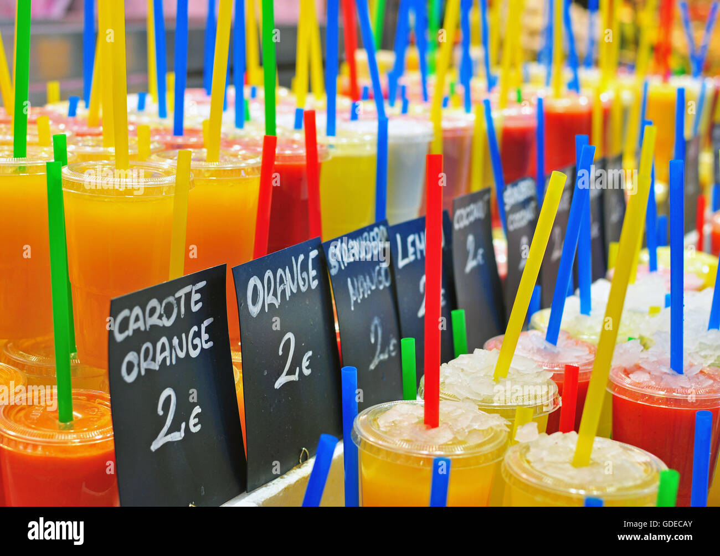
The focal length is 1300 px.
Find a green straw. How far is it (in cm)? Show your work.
Pixel: (60, 292)
Edges: (53, 162), (64, 421)
Size in the image = √((64 − 53)² + (421 − 162)²) = 259 px
Physical size ≈ 16.3 cm
Distance = focal length × physical size ÷ size in the image = 1300 × 16.3 ÷ 259 = 81.8 cm
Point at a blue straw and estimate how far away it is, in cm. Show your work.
Pixel: (677, 261)
Edges: (677, 160), (677, 371)
Size in the image = 371 − 160 = 211 px
Physical size ≈ 15.4 cm
Distance = focal length × physical size ÷ size in the image = 1300 × 15.4 ÷ 211 = 94.9 cm
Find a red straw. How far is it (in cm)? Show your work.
Pixel: (432, 286)
Edges: (432, 426), (435, 154)
Size in the image = √((435 − 432)² + (426 − 154)²) = 272 px
Physical size ≈ 17.3 cm
Distance = focal length × physical size ÷ size in the image = 1300 × 17.3 ÷ 272 = 82.7 cm
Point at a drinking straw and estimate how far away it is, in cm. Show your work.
Pixel: (612, 309)
Edges: (578, 465), (653, 128)
Size in the image = √((653 − 578)² + (465 − 128)²) = 345 px
Physical size ≈ 20.9 cm
Distance = focal length × physical size ÷ size in the image = 1300 × 20.9 ÷ 345 = 78.8 cm
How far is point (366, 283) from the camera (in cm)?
104.4
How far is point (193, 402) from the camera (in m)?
0.868
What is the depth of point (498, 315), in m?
1.223
